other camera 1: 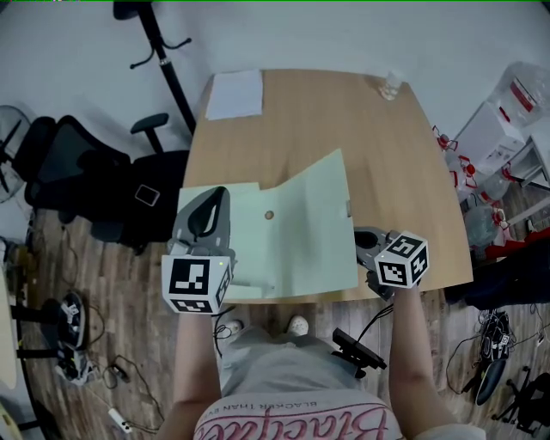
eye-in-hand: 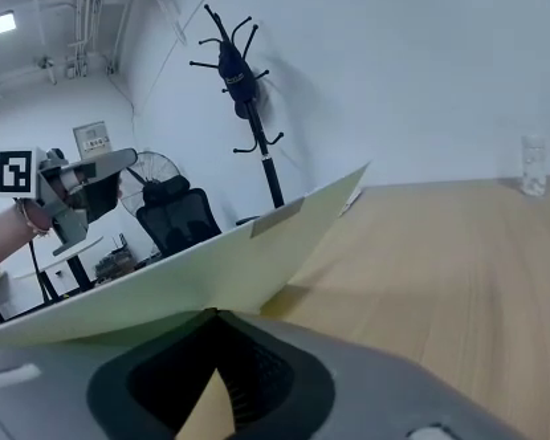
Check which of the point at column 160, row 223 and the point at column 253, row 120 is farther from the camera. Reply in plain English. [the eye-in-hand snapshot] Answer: The farther one is the point at column 160, row 223.
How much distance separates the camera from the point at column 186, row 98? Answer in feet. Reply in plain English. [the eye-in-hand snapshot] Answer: It's 4.4 ft away.
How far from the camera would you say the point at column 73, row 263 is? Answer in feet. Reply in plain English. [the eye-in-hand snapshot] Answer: The point at column 73, row 263 sits about 4.0 ft away.
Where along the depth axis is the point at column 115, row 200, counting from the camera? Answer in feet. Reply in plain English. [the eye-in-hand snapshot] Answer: Somewhere near 0.8 ft.
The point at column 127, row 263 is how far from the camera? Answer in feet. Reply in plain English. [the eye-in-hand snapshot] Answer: Roughly 7.0 ft from the viewpoint.
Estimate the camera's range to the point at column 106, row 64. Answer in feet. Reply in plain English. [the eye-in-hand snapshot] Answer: About 5.5 ft.
